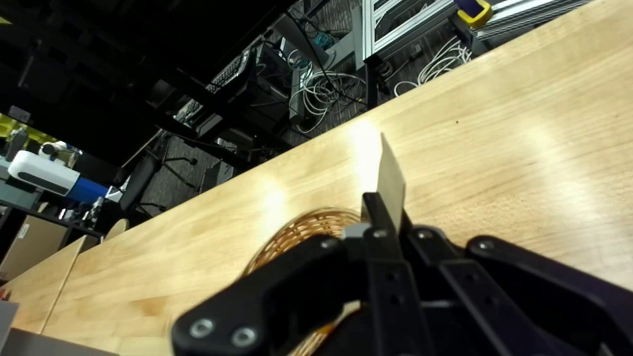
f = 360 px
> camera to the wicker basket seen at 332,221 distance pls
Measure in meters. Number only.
0.255
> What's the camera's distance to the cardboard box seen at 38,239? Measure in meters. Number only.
2.242
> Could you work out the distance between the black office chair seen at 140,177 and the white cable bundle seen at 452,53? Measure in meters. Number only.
2.205
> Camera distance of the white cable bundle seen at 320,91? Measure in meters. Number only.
2.103
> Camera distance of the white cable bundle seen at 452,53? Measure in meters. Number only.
1.644
